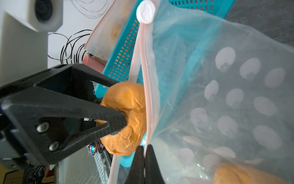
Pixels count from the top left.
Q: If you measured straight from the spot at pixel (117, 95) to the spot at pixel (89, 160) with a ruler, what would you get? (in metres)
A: It comes to 0.497 m.
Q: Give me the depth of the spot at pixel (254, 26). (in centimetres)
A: Approximately 19.7 cm.
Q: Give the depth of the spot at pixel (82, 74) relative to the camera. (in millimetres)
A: Its depth is about 132 mm.
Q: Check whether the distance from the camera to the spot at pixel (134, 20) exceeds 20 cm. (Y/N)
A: Y
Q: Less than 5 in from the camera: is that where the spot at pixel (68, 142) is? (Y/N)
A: Y
